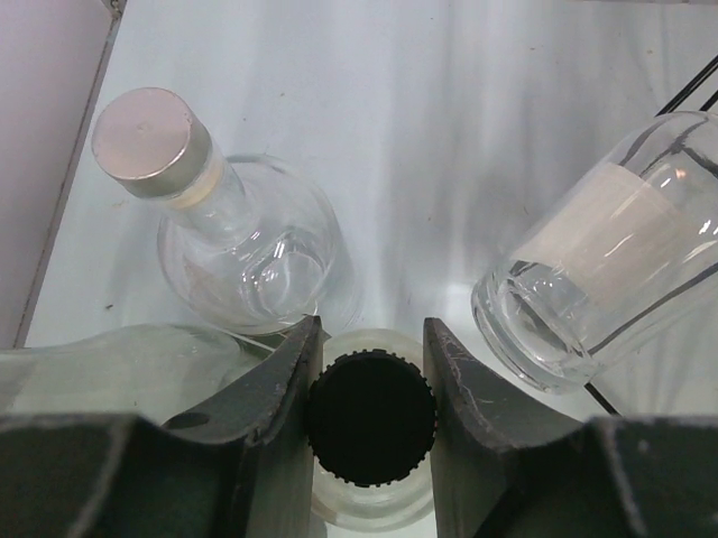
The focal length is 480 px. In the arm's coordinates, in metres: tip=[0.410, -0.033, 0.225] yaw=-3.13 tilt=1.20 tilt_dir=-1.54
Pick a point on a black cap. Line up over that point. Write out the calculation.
Black cap: at (373, 409)
Where the gripper would land: (399, 385)
Error right in the image ≈ 0.002 m
Error up in the image ≈ -0.026 m
Image right, in the arm's axes = (cos(yaw), sin(yaw)) = (cos(-3.13), sin(-3.13)) = (-1.000, -0.012)
Image up, in the arm's axes = (-sin(yaw), cos(yaw)) = (0.012, -1.000)
Move = error right × image right + error up × image up = 0.002 × (-1.000, -0.012) + (-0.026) × (0.012, -1.000) = (-0.002, 0.026) m
Goal = tip + move = (0.410, -0.033) + (-0.002, 0.026) = (0.408, -0.007) m
Length of the move = √((-0.002)² + 0.026²) = 0.026 m
Lined up before the move (within 0.02 m)? 0.026 ≥ 0.02, so no
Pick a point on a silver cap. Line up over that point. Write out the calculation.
Silver cap: at (152, 142)
Where the gripper would land: (399, 385)
Error right in the image ≈ -0.067 m
Error up in the image ≈ 0.054 m
Image right, in the arm's axes = (cos(yaw), sin(yaw)) = (cos(-3.13), sin(-3.13)) = (-1.000, -0.012)
Image up, in the arm's axes = (-sin(yaw), cos(yaw)) = (0.012, -1.000)
Move = error right × image right + error up × image up = -0.067 × (-1.000, -0.012) + 0.054 × (0.012, -1.000) = (0.068, -0.053) m
Goal = tip + move = (0.410, -0.033) + (0.068, -0.053) = (0.478, -0.086) m
Length of the move = √(0.068² + (-0.053)²) = 0.086 m
Lined up before the move (within 0.02 m)? 0.086 ≥ 0.02, so no
